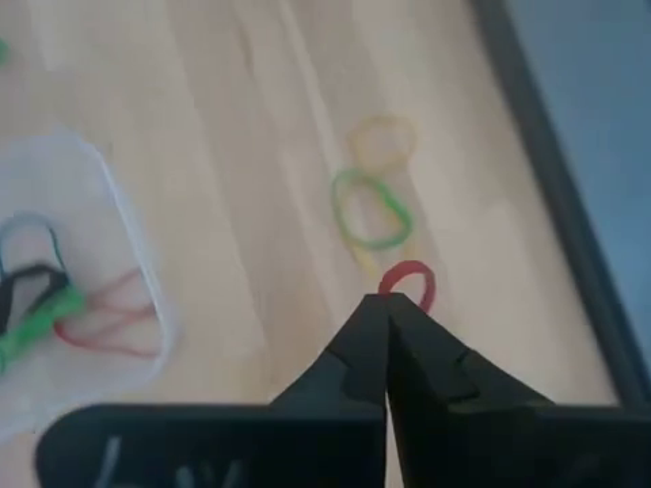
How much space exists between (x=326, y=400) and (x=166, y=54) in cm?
33.6

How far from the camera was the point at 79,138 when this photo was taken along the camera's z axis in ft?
1.030

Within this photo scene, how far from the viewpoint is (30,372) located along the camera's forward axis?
288 mm

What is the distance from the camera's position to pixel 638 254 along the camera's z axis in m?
0.338

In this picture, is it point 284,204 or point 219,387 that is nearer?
point 219,387

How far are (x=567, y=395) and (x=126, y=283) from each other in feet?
1.076

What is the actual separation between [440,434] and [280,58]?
12.89 inches

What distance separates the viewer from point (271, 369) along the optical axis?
12.04 inches

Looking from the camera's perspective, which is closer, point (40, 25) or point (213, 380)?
point (213, 380)

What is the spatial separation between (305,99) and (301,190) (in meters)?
0.071

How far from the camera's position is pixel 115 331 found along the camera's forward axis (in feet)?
0.971

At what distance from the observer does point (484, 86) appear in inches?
13.82

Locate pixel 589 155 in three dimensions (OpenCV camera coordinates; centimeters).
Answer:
(21.0, -7.1, 34.3)

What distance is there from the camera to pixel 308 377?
0.064 m

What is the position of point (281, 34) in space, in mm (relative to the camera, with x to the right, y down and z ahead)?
(-34, -162, 340)

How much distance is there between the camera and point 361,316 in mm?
88

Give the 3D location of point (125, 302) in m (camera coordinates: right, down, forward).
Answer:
(-0.134, 0.040, 0.299)

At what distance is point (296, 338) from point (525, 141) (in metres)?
0.236

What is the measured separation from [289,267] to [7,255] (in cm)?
18.8

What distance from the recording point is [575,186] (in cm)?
33.7

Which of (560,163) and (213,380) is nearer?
(213,380)
